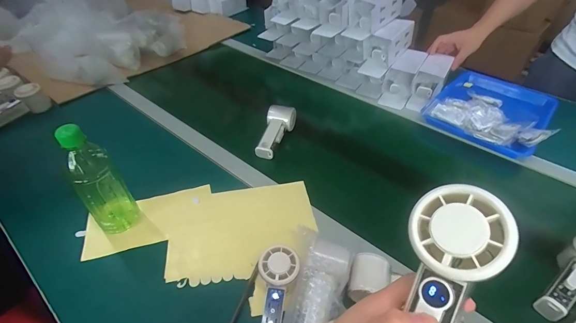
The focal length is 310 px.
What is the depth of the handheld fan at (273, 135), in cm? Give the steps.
Edge pixels: (285, 106), (267, 159)
Actual size ≈ 13.1 cm
Apparent size = √((285 − 267)² + (159 − 106)²) = 56 px
Depth = focal length × actual size / apparent size = 310 × 13.1 / 56 = 72.5 cm
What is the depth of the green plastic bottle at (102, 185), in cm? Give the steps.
Edge pixels: (64, 124), (125, 231)
Actual size ≈ 19.4 cm
Apparent size = √((125 − 64)² + (231 − 124)²) = 123 px
Depth = focal length × actual size / apparent size = 310 × 19.4 / 123 = 48.9 cm
